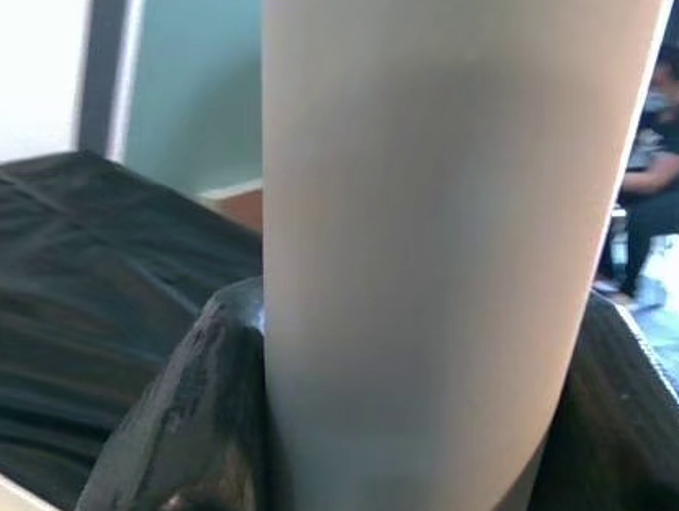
Query: From where this photo was taken, how far away is point [270, 315]? Tell me briefly.
Result: Relative to the camera, point [270, 315] sits at a depth of 2.6 inches.
Query: From where this photo was taken, how far away is point [252, 334]? Tell me briefly.
Result: Relative to the camera, point [252, 334] sits at a depth of 2.9 inches.
Query: From where this photo was taken, how far away is point [162, 418]? Tell me briefly.
Result: Relative to the camera, point [162, 418] sits at a depth of 2.4 inches.
